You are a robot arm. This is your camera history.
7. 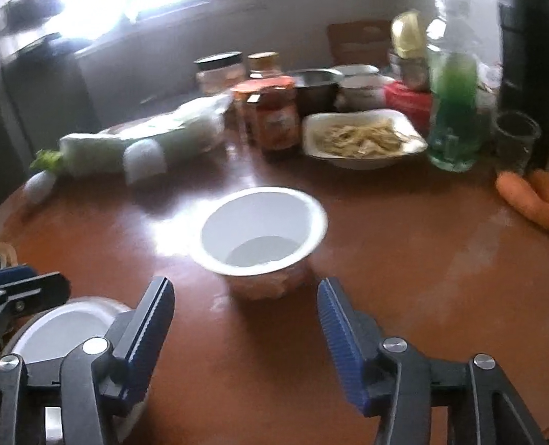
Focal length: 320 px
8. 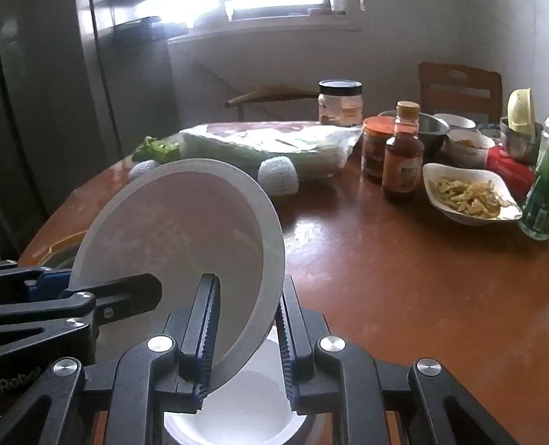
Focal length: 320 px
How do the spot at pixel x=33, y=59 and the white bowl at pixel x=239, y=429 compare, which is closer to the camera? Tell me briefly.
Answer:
The white bowl at pixel x=239, y=429, it seems.
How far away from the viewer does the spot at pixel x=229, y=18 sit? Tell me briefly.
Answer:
About 49.5 inches.
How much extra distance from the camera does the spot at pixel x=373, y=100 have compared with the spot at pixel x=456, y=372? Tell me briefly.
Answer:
Approximately 44.8 inches.
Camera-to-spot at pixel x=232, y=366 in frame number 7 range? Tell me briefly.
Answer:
Approximately 8.4 inches.
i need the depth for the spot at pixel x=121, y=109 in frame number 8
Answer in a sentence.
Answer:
That's 39.4 inches.
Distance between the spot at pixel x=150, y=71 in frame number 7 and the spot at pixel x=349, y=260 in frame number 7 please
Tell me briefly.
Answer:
54.7 inches
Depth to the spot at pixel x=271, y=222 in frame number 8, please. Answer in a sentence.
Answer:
The spot at pixel x=271, y=222 in frame number 8 sits about 4.5 inches away.
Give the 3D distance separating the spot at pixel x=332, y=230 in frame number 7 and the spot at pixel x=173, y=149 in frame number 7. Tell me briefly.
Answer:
Looks like 11.1 inches.
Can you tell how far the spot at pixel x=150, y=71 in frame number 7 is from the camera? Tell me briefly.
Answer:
Roughly 50.0 inches.
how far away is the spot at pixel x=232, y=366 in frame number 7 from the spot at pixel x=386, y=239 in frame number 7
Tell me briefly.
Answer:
7.2 inches
